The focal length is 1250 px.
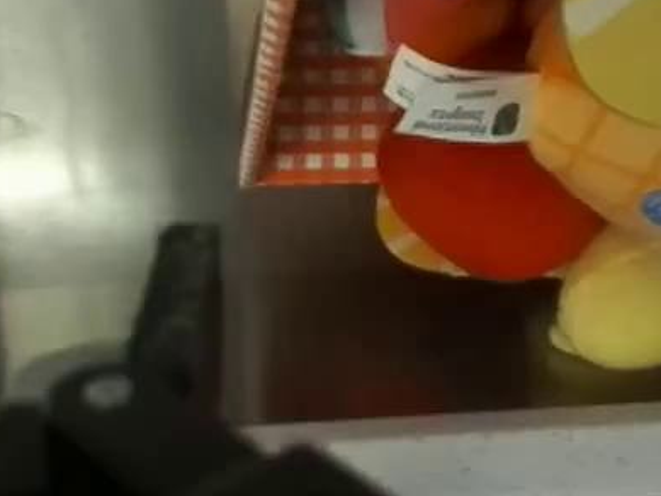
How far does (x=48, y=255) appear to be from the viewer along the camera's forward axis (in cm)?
40.2

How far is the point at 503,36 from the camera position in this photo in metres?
0.35

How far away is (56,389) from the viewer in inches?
4.64

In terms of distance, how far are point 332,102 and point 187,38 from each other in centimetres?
7.5

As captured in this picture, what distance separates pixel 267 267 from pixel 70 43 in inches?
5.49

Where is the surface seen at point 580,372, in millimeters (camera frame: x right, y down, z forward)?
(89, 44, 455)

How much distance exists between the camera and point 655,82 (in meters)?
0.22

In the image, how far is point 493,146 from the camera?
41.3cm

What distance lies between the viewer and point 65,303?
0.42 metres

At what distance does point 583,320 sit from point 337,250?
3.61 inches

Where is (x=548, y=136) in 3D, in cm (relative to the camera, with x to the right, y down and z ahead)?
(6.1, -3.1, 35.0)

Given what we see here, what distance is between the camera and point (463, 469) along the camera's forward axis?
47.6 centimetres

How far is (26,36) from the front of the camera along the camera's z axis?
34.3 cm

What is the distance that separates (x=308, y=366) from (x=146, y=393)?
34.0cm

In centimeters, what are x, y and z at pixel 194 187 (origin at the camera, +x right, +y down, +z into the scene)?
(-4.3, -1.9, 39.5)

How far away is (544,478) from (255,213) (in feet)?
0.49

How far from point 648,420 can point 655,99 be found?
262 mm

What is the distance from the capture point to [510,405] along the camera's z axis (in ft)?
1.49
